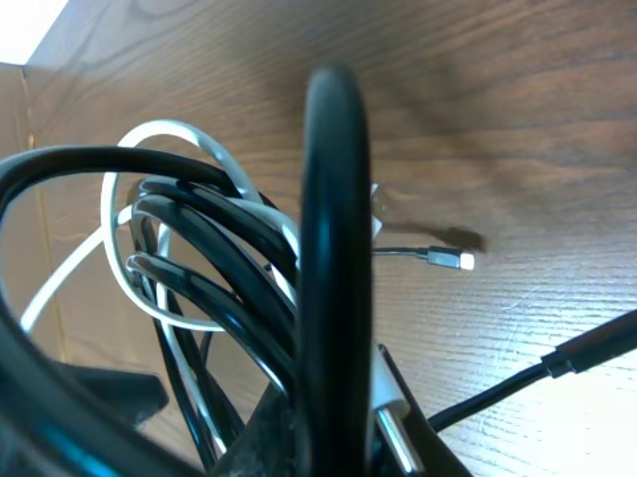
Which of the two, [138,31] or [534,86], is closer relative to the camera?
[534,86]

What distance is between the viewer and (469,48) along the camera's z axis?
22.3cm

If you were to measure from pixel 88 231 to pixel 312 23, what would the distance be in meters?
0.543

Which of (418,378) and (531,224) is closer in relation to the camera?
(531,224)

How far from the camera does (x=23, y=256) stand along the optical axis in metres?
0.833

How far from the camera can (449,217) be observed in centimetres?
24.3

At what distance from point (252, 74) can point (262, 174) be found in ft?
0.266

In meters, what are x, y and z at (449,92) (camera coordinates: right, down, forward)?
(0.072, -0.080, 0.234)

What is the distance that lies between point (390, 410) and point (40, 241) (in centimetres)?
96.5

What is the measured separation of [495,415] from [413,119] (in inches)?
6.87

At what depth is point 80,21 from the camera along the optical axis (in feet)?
1.982

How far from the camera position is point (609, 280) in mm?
191

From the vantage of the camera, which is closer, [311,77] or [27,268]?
[311,77]

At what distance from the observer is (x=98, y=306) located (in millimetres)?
692

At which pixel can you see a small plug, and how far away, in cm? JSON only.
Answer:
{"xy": [455, 259], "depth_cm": 24.1}

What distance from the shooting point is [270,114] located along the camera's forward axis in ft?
1.117

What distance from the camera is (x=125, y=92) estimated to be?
0.526 metres

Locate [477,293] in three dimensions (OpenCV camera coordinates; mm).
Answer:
(88, 31, 237)
